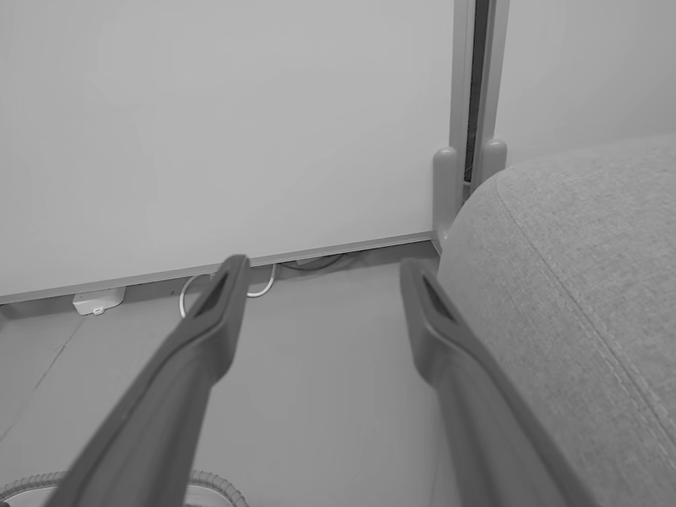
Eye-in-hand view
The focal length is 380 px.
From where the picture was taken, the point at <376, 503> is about 44.3 cm away.
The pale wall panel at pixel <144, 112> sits 54.7 cm from the camera.
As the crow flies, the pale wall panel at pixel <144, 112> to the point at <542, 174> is 53.1 cm.
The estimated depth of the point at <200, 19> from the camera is 48.4 cm.
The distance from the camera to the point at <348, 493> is 45.6 cm.
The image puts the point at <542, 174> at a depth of 31.3 cm.
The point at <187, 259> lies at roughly 71.0 cm from the camera.
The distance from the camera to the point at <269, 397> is 57.3 cm.
